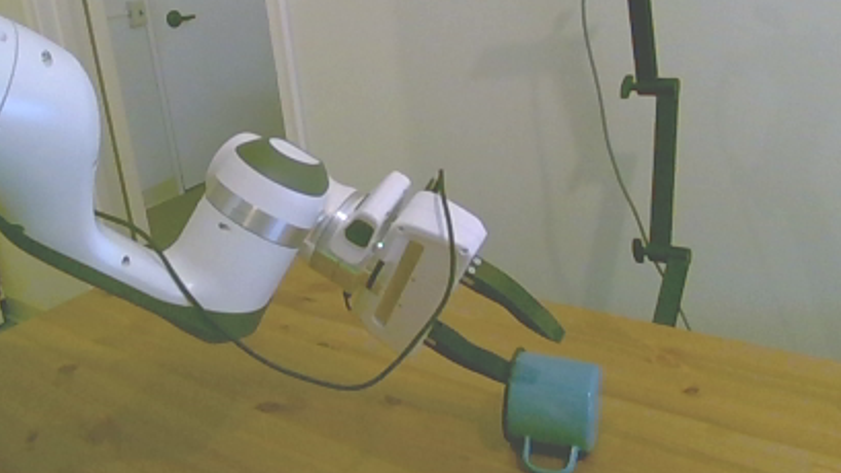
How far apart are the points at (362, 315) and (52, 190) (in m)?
0.37
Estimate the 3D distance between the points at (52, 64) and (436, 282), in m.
0.38
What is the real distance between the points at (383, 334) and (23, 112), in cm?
44.0
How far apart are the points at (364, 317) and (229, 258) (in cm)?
20.2
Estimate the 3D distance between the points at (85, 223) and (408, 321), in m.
0.34
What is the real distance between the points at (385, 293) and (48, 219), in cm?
33.7
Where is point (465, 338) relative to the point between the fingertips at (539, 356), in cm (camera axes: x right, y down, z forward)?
-5.9, -0.6, 4.5
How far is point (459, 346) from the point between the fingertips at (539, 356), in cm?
7.6
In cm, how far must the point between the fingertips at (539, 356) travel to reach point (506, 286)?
8.1
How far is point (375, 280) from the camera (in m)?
0.74
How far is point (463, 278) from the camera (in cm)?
70.5
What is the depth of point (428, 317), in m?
0.75
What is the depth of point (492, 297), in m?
0.70
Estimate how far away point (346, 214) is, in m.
0.74
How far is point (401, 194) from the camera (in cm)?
71.1
